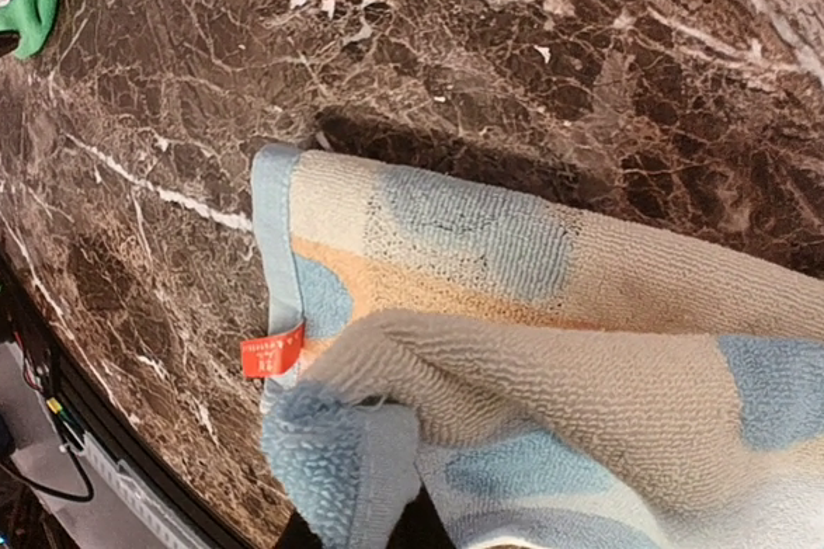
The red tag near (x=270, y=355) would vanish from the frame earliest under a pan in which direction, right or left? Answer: right
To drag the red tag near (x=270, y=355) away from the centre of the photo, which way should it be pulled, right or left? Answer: left
